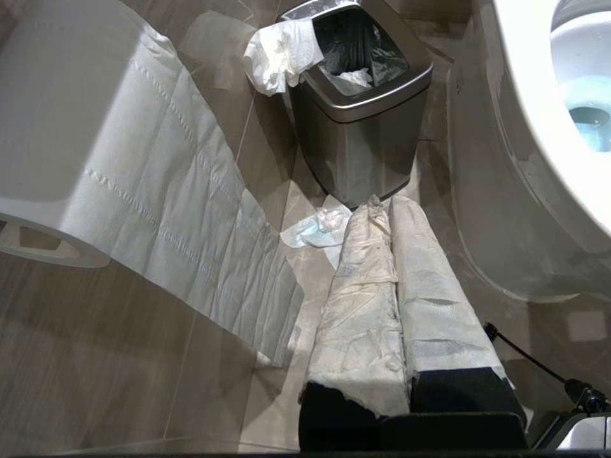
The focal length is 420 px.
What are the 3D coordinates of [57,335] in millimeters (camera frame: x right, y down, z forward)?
(-163, 70, 282)

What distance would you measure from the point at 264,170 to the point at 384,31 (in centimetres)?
29.9

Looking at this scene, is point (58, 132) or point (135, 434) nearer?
point (58, 132)

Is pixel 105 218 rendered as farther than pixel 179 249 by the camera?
No

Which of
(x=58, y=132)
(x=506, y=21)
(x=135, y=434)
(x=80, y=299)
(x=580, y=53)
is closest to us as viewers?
(x=58, y=132)

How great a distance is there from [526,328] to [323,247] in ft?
1.326

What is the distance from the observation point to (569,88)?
56.1 cm

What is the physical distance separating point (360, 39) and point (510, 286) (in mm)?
511

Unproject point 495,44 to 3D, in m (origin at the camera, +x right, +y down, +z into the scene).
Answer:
(0.211, -0.207, 0.435)

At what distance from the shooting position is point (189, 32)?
1.482 feet

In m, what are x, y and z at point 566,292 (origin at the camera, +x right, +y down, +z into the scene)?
(0.433, 0.105, 0.634)

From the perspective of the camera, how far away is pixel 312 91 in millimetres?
594

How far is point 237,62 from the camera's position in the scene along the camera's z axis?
0.564 meters

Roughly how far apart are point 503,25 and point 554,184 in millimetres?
205

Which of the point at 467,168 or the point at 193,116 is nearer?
the point at 193,116

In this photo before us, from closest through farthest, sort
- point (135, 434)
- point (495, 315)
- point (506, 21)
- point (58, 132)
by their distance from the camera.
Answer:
1. point (58, 132)
2. point (135, 434)
3. point (506, 21)
4. point (495, 315)

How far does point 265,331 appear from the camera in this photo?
0.417 meters

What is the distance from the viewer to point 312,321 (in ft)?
2.423

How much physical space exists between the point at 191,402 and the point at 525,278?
54.3 centimetres

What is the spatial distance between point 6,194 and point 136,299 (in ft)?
0.740

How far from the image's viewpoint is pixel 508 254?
64.1 centimetres

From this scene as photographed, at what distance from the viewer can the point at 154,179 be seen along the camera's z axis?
199 mm

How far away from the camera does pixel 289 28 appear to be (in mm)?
613
